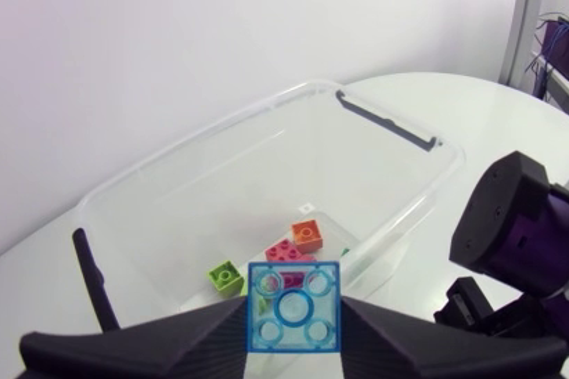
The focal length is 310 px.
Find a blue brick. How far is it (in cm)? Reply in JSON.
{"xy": [295, 309], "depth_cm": 10.3}
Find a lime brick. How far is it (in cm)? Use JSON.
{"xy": [229, 277], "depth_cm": 34.0}
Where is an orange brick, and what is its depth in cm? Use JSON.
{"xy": [306, 233], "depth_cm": 37.7}
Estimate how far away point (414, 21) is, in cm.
66.7
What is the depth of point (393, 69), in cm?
74.7
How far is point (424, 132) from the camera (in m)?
0.26
